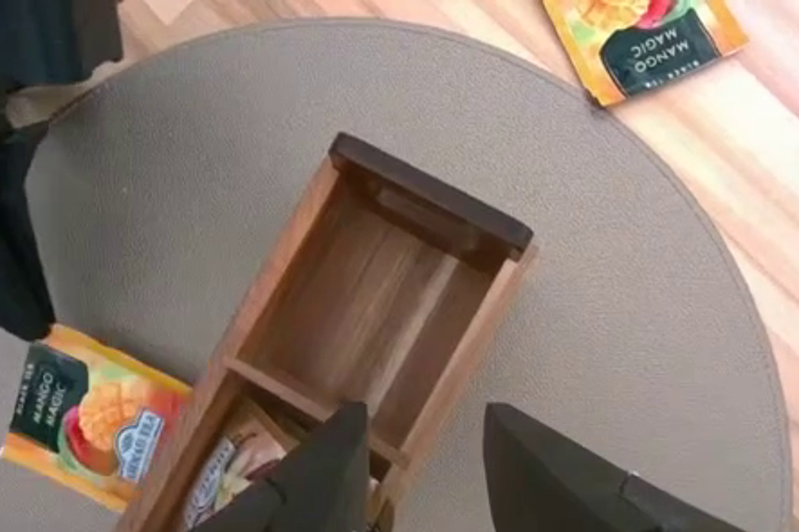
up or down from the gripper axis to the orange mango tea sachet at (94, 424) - down
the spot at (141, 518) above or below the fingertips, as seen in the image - below
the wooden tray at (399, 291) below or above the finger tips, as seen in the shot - above
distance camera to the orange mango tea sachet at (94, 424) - 23cm
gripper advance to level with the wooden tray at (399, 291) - 13cm
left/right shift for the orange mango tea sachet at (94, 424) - left: 12cm
